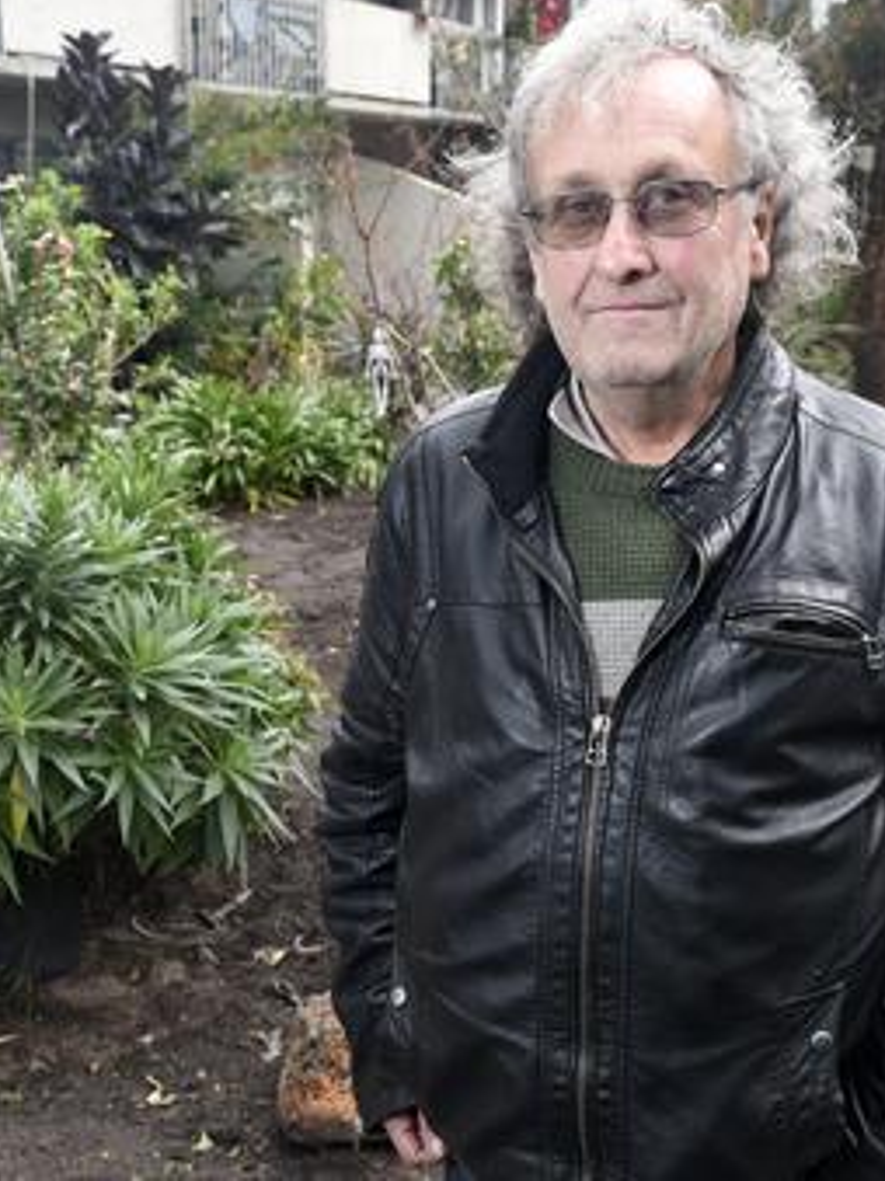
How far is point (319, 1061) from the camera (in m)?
3.29
